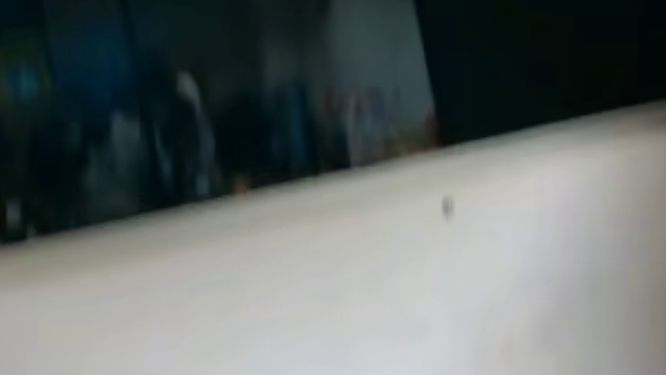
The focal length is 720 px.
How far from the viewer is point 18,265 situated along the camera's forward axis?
73.9cm

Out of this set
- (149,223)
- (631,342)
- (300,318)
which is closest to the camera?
(149,223)

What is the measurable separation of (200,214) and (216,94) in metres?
0.14

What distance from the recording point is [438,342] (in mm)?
929

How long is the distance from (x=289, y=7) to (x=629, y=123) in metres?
0.49

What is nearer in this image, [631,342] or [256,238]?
[256,238]

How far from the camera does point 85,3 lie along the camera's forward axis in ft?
2.46

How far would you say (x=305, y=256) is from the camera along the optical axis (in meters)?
0.86

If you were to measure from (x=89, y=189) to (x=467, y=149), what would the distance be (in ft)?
1.52

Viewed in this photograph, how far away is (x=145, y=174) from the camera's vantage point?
2.575ft

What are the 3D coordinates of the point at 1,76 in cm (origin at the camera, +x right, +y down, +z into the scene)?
(-34.8, -11.7, 72.2)

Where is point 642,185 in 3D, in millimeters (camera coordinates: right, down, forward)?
(411, -2, 1021)

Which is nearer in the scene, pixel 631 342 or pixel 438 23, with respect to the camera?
pixel 438 23

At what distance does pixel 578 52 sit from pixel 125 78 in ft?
1.93

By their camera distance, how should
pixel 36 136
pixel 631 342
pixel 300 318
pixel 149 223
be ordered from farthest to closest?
pixel 631 342 → pixel 300 318 → pixel 149 223 → pixel 36 136

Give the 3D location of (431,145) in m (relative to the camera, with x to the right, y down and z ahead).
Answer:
(0.119, -0.052, 0.916)

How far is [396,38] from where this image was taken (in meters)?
0.89

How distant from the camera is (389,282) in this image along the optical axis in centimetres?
89.7

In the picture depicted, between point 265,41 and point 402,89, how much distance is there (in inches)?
7.18

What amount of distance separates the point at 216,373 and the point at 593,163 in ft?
1.84

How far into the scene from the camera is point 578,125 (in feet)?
3.21

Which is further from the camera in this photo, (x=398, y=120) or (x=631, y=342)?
(x=631, y=342)

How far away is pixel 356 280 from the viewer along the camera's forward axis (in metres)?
0.88
